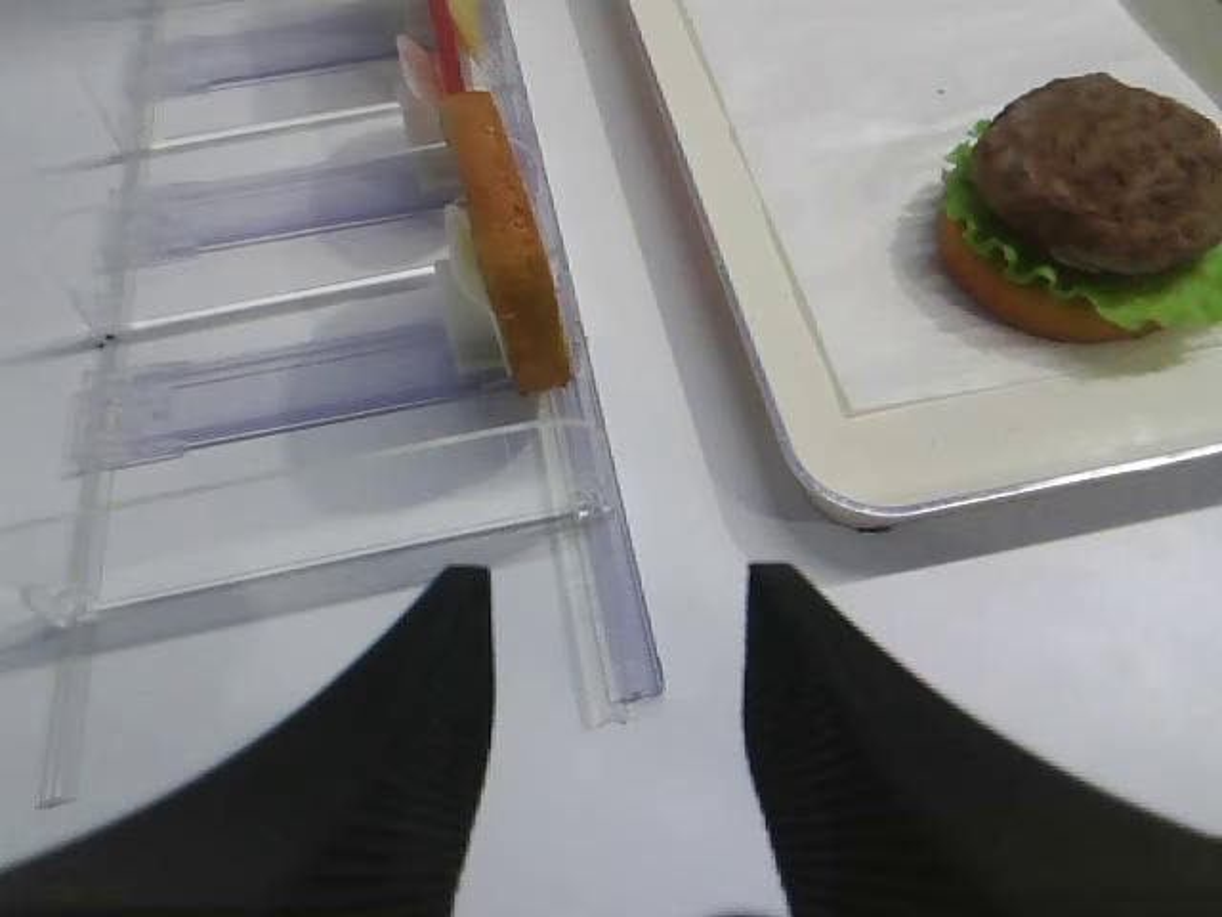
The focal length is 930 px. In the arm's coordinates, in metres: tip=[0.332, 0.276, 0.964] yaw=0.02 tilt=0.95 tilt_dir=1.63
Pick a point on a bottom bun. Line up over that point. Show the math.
Bottom bun: pixel (1028, 310)
Spot straight below the gripper: (653, 839)
Error right in the image: about 0.139 m
Error up in the image: about 0.167 m
Image right, in the arm's axes = (cos(yaw), sin(yaw)) = (cos(0.02), sin(0.02)) = (1.000, 0.020)
Image up, in the arm's axes = (-sin(yaw), cos(yaw)) = (-0.020, 1.000)
Move = error right * image right + error up * image up = 0.139 * (1.000, 0.020) + 0.167 * (-0.020, 1.000) = (0.136, 0.170) m
Target = tip + move = (0.332, 0.276) + (0.136, 0.170) = (0.468, 0.446) m
Distance to move = sqrt(0.136^2 + 0.170^2) = 0.218 m
Lined up before the move (within 0.02 m)? 0.218 >= 0.02, so no
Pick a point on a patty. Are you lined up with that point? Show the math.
Patty: pixel (1093, 163)
Spot straight below the gripper: (653, 839)
Error right in the image: about 0.162 m
Error up in the image: about 0.209 m
Image right, in the arm's axes = (cos(yaw), sin(yaw)) = (cos(0.02), sin(0.02)) = (1.000, 0.020)
Image up, in the arm's axes = (-sin(yaw), cos(yaw)) = (-0.020, 1.000)
Move = error right * image right + error up * image up = 0.162 * (1.000, 0.020) + 0.209 * (-0.020, 1.000) = (0.158, 0.212) m
Target = tip + move = (0.332, 0.276) + (0.158, 0.212) = (0.490, 0.488) m
Distance to move = sqrt(0.158^2 + 0.212^2) = 0.264 m
Lined up (within 0.02 m)? 0.264 >= 0.02, so no
